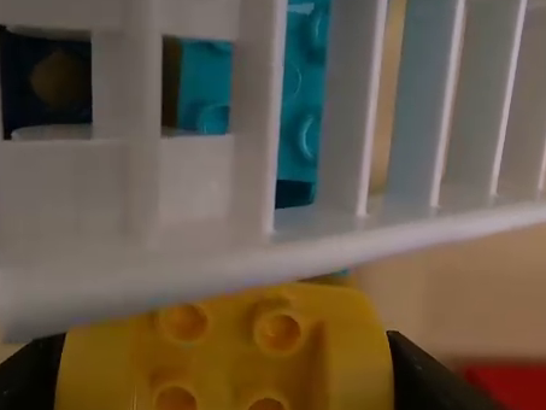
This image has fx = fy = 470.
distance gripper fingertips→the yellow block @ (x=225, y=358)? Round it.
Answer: 2 cm
